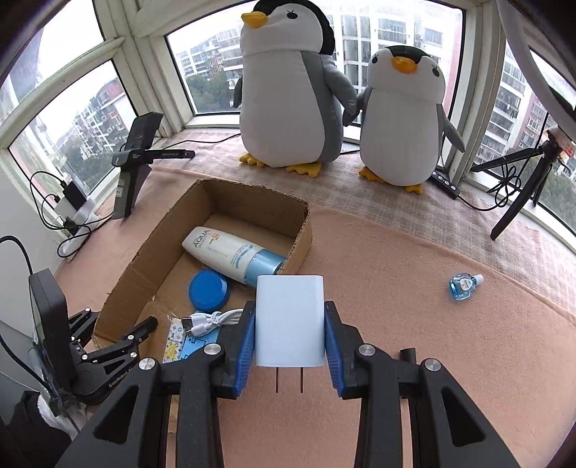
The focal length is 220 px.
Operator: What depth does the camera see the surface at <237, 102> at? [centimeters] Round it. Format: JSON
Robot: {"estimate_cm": 32}
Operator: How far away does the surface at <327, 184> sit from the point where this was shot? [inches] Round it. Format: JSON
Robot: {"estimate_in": 13}
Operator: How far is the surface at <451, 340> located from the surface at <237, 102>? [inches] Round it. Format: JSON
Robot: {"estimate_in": 18}
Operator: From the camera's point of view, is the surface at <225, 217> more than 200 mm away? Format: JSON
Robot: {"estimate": true}
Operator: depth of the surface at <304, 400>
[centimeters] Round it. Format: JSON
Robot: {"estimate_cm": 18}
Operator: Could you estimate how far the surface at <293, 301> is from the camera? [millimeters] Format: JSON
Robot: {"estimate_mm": 104}
